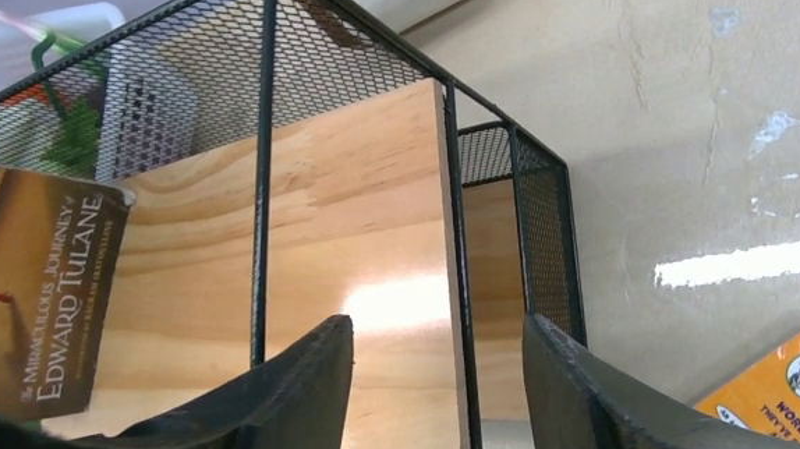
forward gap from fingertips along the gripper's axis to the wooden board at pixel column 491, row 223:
0.17 m
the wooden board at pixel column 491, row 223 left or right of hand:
Right
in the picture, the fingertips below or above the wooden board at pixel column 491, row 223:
Below
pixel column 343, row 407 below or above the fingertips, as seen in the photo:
Below
